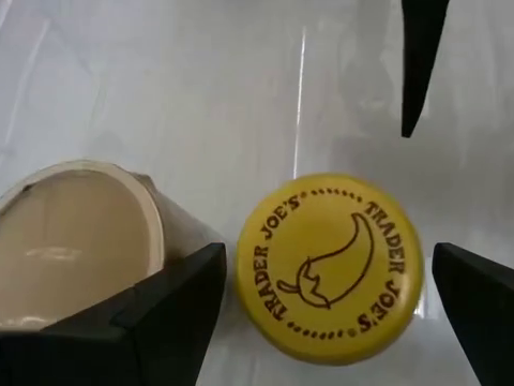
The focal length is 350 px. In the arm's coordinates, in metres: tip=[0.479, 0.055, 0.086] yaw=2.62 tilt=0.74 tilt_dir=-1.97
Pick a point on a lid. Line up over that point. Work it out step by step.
Lid: at (331, 257)
Spot straight below the gripper: (331, 256)
Offset right in the picture ~ 0.000 m
Offset up in the picture ~ -0.006 m
Picture right, in the arm's axes = (cos(yaw), sin(yaw)) = (cos(2.62), sin(2.62)) = (-0.867, 0.498)
Picture up, in the arm's axes = (-sin(yaw), cos(yaw)) = (-0.498, -0.867)
Move = offset right * picture right + offset up * picture up = 0.000 * (-0.867, 0.498) + (-0.006) * (-0.498, -0.867) = (0.003, 0.005) m
Target = tip + move = (0.479, 0.055) + (0.003, 0.005) = (0.482, 0.060) m
Length of the move = sqrt(0.003**2 + 0.005**2) = 0.006 m
Already lined up (within 0.02 m)? 0.006 < 0.02, so yes
